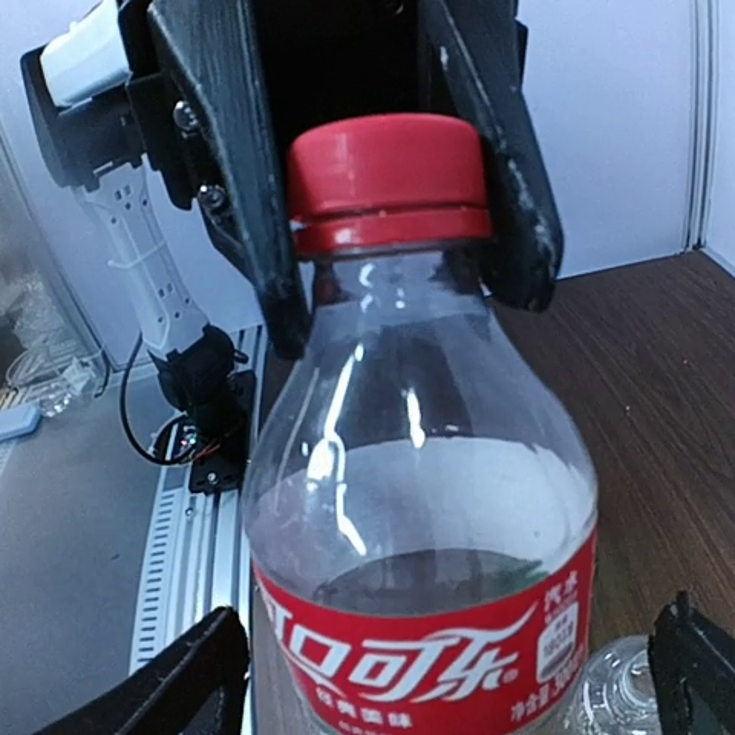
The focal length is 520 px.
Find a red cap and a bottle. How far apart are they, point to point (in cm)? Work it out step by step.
Red cap: at (382, 179), depth ≈ 6.4 cm
Bottle: at (423, 486), depth ≈ 6.5 cm
Difference in the image plane ≈ 4.0 cm
Depth difference = 6.5 − 6.4 = 0.1 cm
Distance = √(difference in the image plane² + depth difference²) = √(4.0² + 0.1²) = 4.0 cm
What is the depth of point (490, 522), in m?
0.065
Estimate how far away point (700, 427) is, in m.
0.498
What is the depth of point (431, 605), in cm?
6.2
